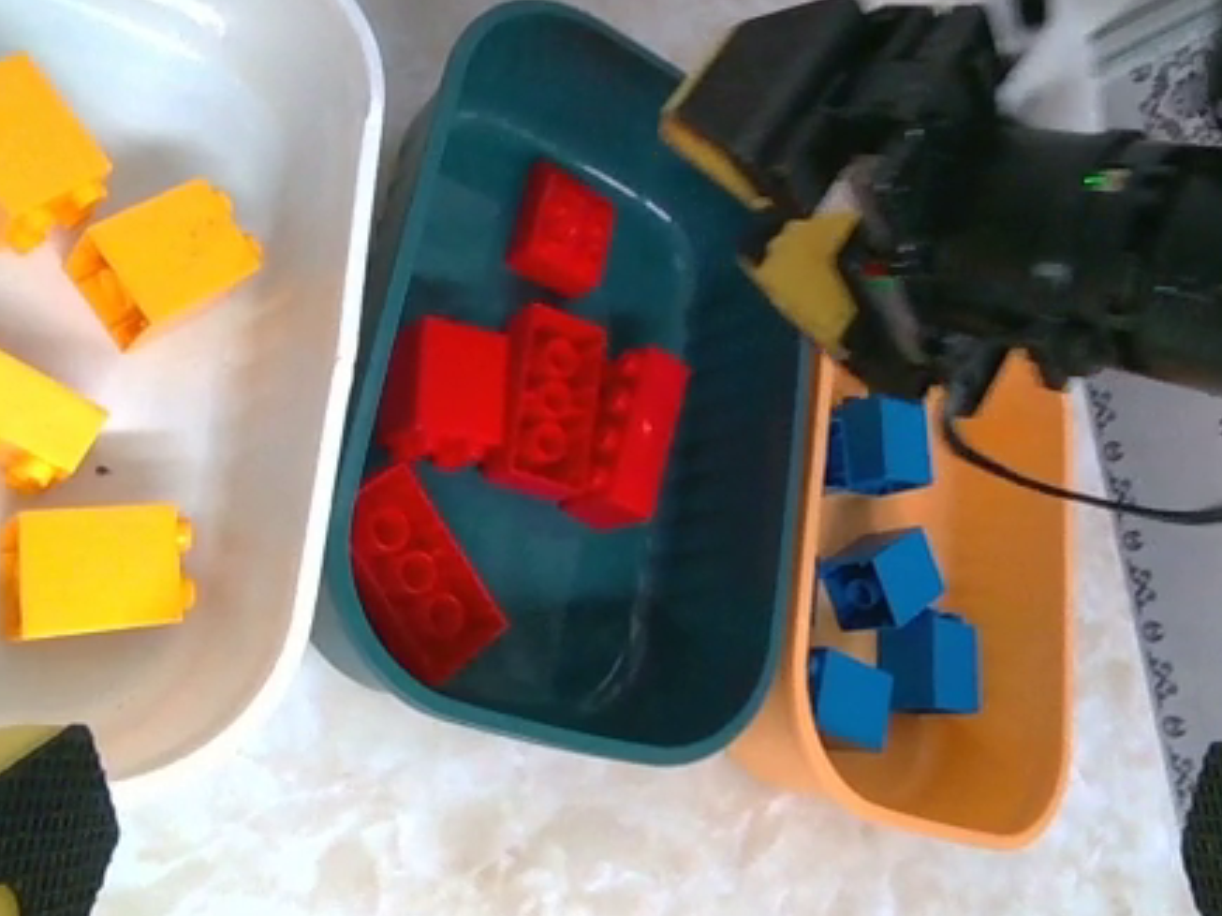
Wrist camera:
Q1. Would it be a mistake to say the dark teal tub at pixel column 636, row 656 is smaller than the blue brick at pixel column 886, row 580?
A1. yes

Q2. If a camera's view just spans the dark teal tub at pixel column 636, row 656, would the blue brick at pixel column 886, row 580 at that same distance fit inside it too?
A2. yes

